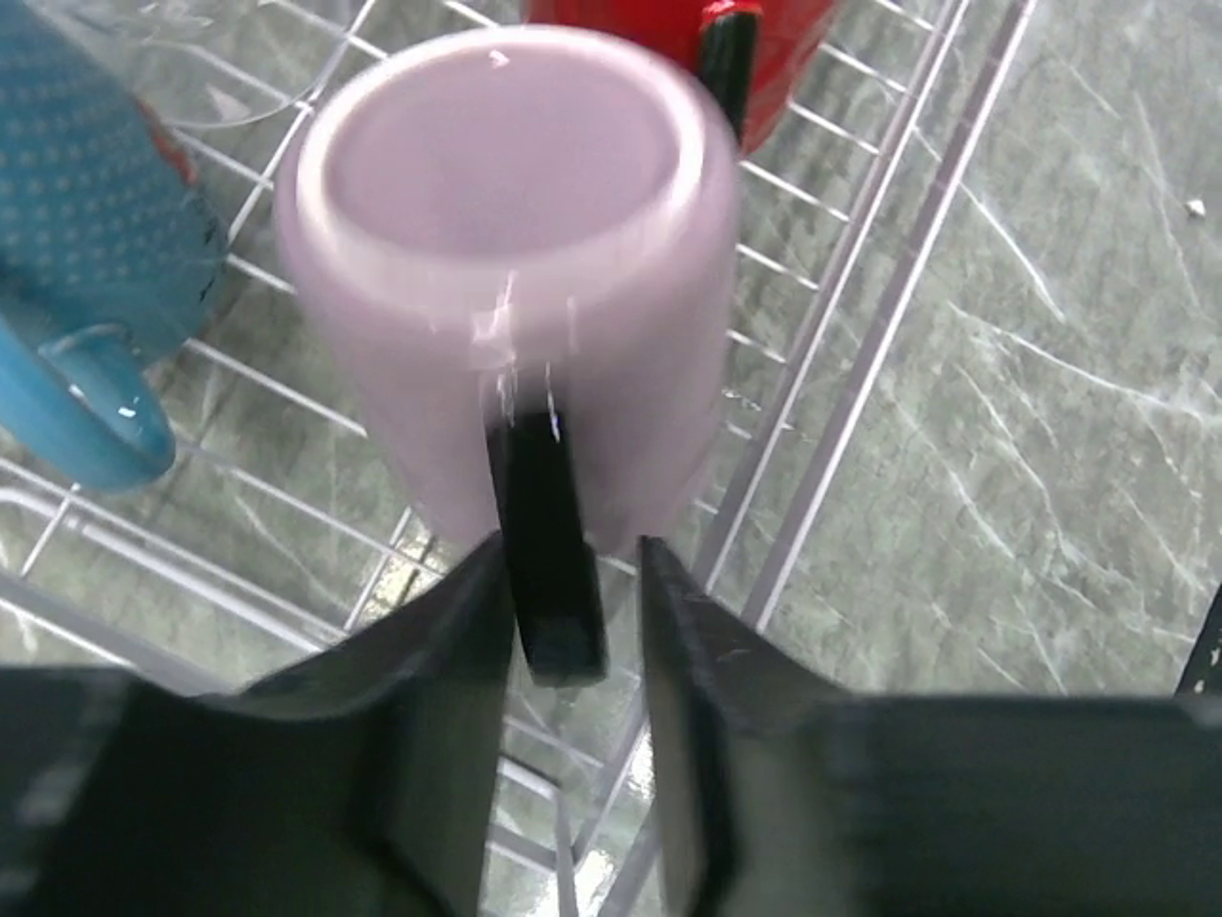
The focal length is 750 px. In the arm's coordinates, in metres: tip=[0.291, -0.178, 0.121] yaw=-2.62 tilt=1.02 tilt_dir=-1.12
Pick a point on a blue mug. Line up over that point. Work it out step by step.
Blue mug: pixel (111, 239)
Where the gripper would land: (578, 552)
Offset right in the image ≈ -0.106 m
Offset up in the image ≈ 0.069 m
Image right, in the arm's axes = (cos(yaw), sin(yaw)) = (cos(-2.62), sin(-2.62)) = (-0.867, -0.498)
Image up, in the arm's axes = (-sin(yaw), cos(yaw)) = (0.498, -0.867)
Move = offset right × image right + offset up × image up = -0.106 × (-0.867, -0.498) + 0.069 × (0.498, -0.867) = (0.126, -0.007) m
New position = tip + move = (0.291, -0.178) + (0.126, -0.007) = (0.417, -0.185) m
Length of the move = √(0.126² + (-0.007)²) = 0.126 m
Lined up before moving (within 0.02 m)? 0.126 ≥ 0.02, so no
